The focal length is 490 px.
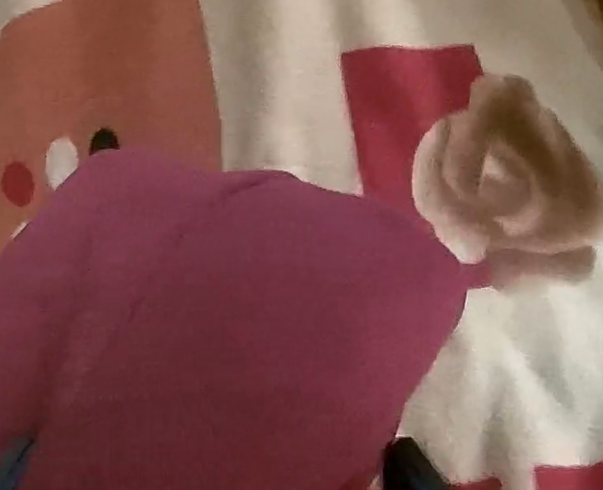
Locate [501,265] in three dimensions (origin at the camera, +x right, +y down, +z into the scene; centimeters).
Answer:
(9.1, 0.7, 20.7)

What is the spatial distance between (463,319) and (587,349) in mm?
53

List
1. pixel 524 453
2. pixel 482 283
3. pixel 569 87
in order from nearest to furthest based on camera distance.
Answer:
pixel 524 453 → pixel 482 283 → pixel 569 87

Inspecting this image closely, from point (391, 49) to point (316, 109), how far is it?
57 mm

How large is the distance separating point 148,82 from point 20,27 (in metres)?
0.113

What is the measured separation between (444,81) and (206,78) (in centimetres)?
13.8

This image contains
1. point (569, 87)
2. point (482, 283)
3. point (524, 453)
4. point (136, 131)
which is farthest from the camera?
point (136, 131)

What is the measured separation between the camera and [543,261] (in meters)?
0.201

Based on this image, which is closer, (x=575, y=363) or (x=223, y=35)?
(x=575, y=363)

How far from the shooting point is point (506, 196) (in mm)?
240

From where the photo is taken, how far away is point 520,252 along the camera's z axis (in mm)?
210

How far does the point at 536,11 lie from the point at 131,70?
0.830 feet

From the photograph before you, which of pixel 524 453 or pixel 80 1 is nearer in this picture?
pixel 524 453

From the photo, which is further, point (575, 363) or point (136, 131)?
point (136, 131)

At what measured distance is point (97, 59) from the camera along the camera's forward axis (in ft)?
0.940

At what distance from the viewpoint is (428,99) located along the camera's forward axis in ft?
0.867

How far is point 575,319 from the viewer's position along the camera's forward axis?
6.81 inches

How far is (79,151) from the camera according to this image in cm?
30.7

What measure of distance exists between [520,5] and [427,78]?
81 millimetres

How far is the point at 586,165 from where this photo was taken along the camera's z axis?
229mm

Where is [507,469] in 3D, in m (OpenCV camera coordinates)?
(0.071, 0.070, 0.139)

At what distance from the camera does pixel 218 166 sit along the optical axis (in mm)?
283

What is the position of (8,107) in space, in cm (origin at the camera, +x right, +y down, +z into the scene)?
(-20.7, -10.8, 30.1)
